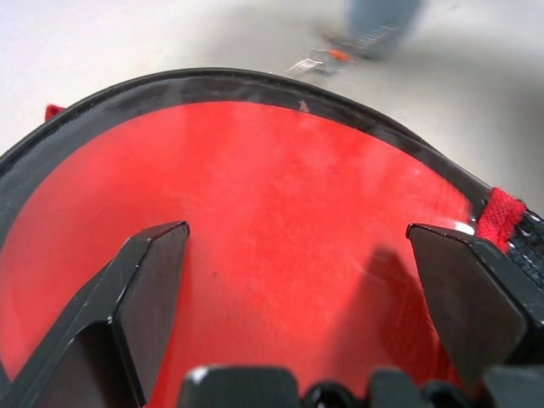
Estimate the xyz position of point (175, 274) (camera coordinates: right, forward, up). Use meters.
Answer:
(-0.027, 0.095, -0.020)

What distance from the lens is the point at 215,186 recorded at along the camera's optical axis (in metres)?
0.124

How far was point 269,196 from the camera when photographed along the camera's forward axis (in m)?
0.124

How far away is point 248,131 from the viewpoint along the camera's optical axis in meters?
0.142

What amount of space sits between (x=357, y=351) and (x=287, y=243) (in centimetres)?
3.9

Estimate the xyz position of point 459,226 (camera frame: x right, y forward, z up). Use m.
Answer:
(0.067, 0.119, -0.008)

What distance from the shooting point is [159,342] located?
0.076m

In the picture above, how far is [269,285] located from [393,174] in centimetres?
6.9

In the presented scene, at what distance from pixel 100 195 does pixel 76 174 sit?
0.044 ft

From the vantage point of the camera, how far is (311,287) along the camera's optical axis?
105 millimetres

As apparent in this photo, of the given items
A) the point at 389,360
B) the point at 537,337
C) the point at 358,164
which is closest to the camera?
the point at 537,337

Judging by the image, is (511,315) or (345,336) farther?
(345,336)

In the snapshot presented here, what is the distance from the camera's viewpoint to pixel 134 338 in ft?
0.209

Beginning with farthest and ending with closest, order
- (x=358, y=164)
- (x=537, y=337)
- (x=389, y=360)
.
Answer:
(x=358, y=164)
(x=389, y=360)
(x=537, y=337)

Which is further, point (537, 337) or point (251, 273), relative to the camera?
point (251, 273)

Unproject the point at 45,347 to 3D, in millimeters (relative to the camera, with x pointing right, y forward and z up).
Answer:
(-37, 54, -23)

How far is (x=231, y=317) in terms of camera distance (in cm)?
9.8

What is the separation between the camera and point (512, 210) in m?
0.116

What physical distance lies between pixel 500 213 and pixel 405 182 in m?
0.034

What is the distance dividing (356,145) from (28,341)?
12.9cm

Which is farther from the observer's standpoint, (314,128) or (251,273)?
(314,128)

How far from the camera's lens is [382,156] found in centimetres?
13.9
